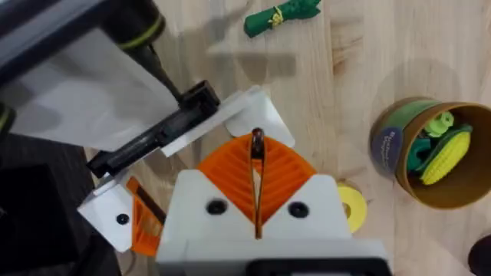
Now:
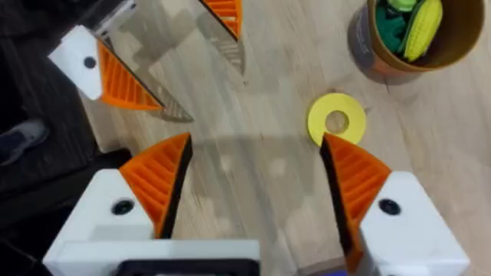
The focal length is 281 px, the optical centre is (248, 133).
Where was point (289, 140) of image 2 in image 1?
hidden
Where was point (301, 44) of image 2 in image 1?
[324, 132]
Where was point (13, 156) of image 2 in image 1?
out of view
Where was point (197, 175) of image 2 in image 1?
hidden
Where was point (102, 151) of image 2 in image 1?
hidden
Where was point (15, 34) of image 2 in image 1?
out of view
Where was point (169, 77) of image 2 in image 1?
hidden
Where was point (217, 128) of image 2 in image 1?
hidden
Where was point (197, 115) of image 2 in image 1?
hidden
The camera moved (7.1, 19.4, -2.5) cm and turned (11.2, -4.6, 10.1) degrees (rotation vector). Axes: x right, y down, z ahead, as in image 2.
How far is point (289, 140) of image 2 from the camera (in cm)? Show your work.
In image 1: hidden, so can't triangulate
Depth by eye ≈ 43.6 cm
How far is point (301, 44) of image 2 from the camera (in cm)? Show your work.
In image 1: (324, 132)
Lens distortion: small
Without the rotation = (324, 132) rotated by (-11.2, 4.6, -10.1) degrees = (354, 172)
Disparity in y = 172 - 44 = 128 px
Pixels from centre = 172 - 133 = 39 px
Depth = (focal length * move down - pixels from centre * move ahead) / disparity = (281 * 19.4 - 39 * (-2.5)) / 128 = (5451.4 - (-97.5)) / 128 = 5548.9 / 128 = 43.4 cm
